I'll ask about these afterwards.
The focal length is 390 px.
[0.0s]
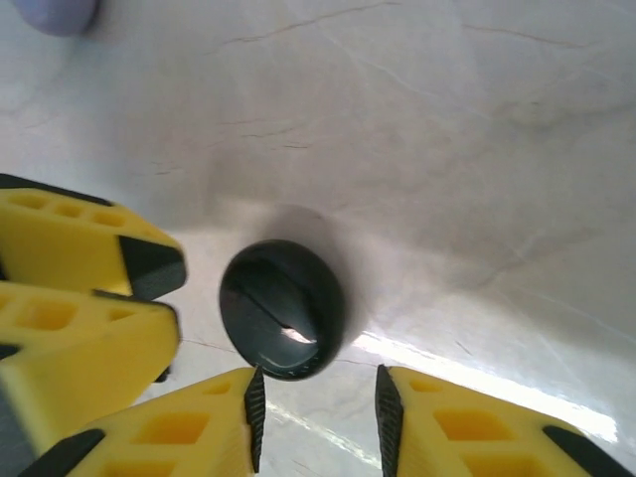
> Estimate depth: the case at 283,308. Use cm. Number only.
12.1
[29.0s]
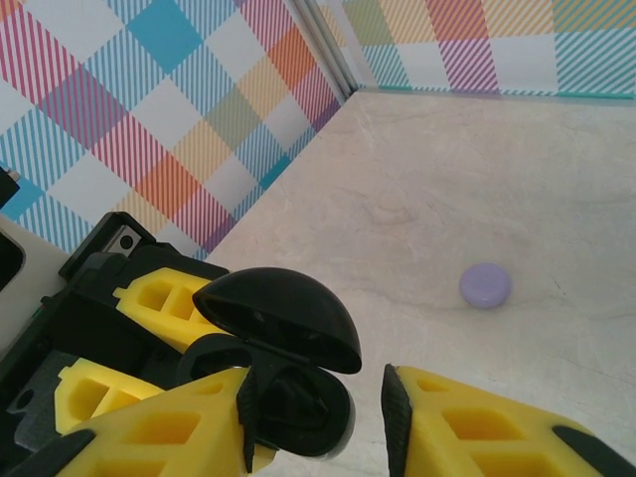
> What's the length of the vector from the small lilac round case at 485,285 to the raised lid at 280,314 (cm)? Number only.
36.4
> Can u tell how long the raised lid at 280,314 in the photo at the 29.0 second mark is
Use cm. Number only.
4.0
